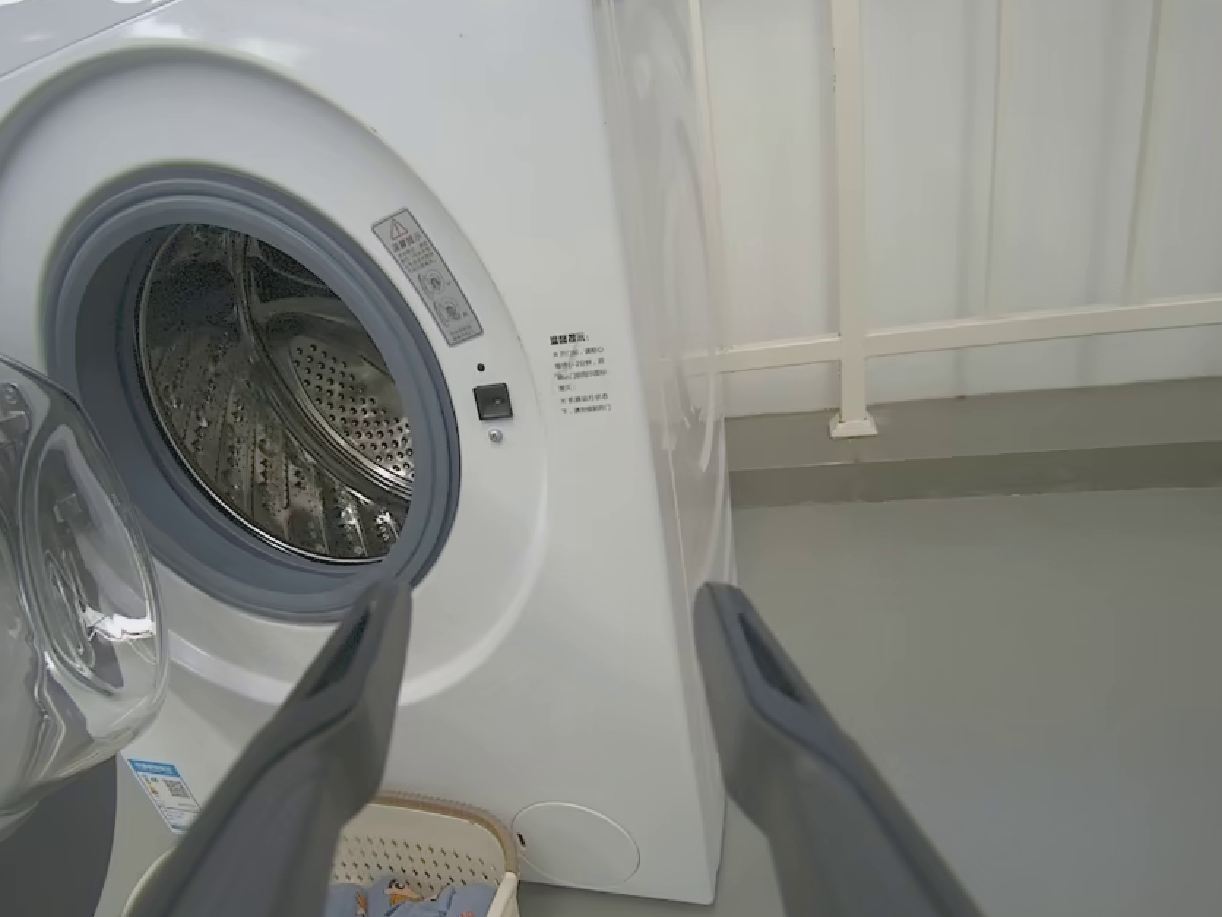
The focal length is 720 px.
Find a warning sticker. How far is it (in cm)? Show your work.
Pixel: (396, 230)
Endpoints: (390, 217), (469, 338)
Size in the image = sqrt((469 - 390)^2 + (338 - 217)^2) = 145 px
Real size ≈ 7.8 cm
Depth = focal length * real size / size in the image = 720 * 7.8 / 145 = 38.7 cm
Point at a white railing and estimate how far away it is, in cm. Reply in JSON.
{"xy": [813, 350], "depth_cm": 109.3}
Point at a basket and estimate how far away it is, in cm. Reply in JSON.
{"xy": [423, 840], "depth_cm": 58.3}
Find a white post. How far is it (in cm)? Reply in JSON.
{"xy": [852, 423], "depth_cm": 112.4}
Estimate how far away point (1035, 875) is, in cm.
55.1
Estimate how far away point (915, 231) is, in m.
1.02
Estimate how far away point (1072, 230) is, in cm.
95.2
